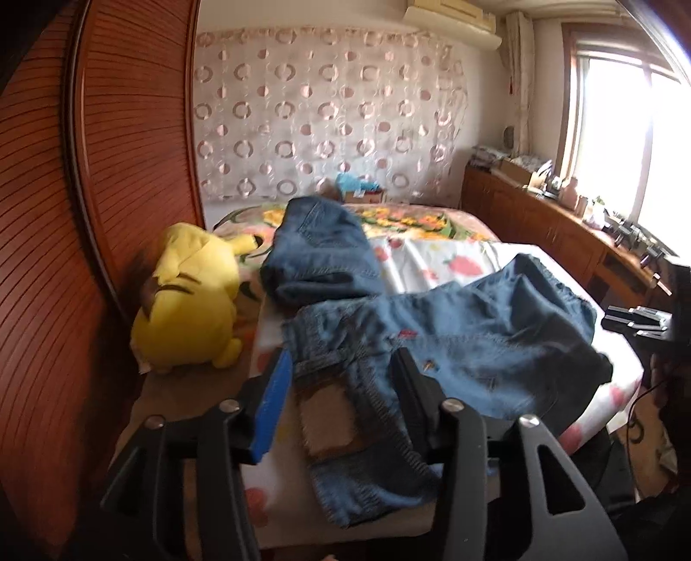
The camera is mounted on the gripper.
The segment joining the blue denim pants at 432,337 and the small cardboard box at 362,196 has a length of 184 cm.
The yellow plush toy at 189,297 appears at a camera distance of 47 cm.
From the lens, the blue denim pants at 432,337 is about 28 cm away.
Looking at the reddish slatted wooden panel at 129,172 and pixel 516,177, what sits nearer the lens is the reddish slatted wooden panel at 129,172.
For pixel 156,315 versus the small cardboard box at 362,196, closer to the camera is pixel 156,315.
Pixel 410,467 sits 16 cm from the camera.
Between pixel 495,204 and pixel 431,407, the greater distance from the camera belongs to pixel 495,204.
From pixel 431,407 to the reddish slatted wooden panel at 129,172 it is 86 cm.
